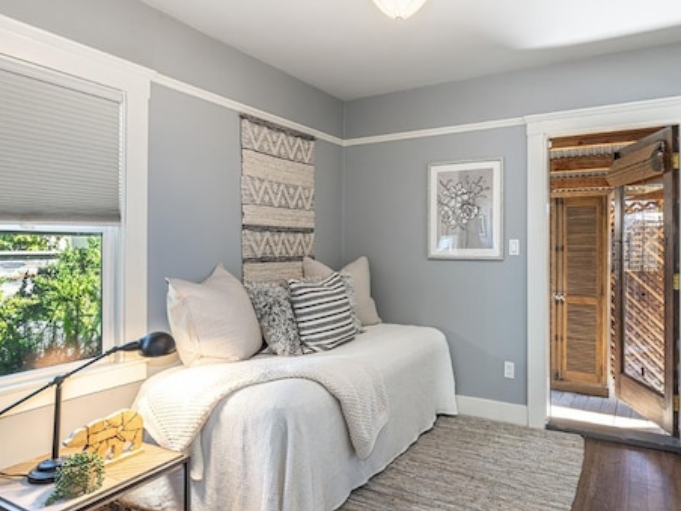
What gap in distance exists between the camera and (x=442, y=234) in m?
3.56

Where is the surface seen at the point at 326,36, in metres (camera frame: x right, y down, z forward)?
(-0.08, -1.30, 2.80)

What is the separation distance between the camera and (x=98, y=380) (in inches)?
91.7

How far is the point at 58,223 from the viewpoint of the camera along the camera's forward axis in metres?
2.22

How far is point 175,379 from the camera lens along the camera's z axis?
2.30m

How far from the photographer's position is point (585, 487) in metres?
2.39

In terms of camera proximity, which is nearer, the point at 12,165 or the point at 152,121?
the point at 12,165

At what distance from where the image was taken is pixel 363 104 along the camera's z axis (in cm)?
392

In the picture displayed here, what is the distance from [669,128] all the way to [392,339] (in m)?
2.19

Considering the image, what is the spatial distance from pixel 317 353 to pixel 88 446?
1.17 meters

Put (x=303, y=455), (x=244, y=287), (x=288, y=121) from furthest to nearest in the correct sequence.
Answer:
(x=288, y=121)
(x=244, y=287)
(x=303, y=455)

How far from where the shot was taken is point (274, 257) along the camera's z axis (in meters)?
3.34

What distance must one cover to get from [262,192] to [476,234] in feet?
5.09

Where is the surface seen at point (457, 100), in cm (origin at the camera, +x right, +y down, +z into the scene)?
(89, -118, 347)

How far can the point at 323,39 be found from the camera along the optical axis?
285 cm

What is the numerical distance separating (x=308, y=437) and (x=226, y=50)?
2297mm

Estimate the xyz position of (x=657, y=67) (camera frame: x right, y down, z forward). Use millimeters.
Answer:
(1972, -1172, 2706)

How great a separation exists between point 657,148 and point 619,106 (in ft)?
1.18

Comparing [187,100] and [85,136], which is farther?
[187,100]

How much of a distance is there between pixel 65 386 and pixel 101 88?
136cm

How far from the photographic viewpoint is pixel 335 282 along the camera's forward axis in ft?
10.3

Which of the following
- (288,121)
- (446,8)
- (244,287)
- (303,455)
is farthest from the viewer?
(288,121)

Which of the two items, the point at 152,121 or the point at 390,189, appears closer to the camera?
the point at 152,121
